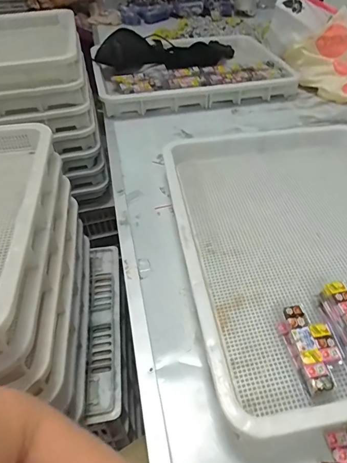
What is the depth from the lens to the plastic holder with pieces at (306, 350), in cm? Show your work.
Edge pixels: (291, 305), (332, 389)
Real size across the view ≈ 12.7 cm
Apparent size = √((332 - 291)² + (389 - 305)²) = 93 px
Focal length ≈ 350 px
Depth = focal length · real size / apparent size = 350 · 12.7 / 93 = 47.8 cm
